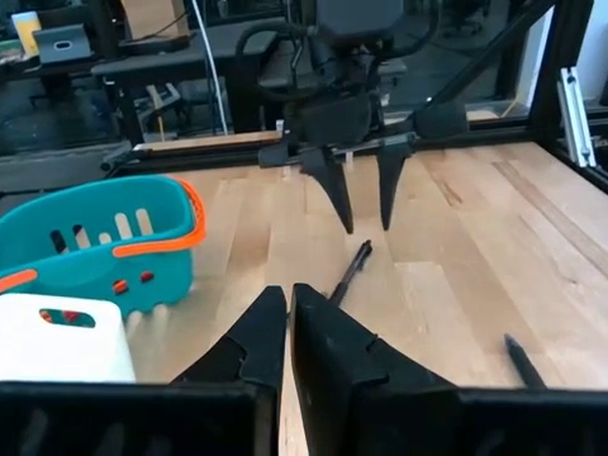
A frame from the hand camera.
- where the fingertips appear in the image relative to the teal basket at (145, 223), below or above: Below.
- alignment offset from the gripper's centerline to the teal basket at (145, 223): Left 6in, down 4in.
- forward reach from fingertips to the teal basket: 15in.
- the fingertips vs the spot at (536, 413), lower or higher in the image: Higher.
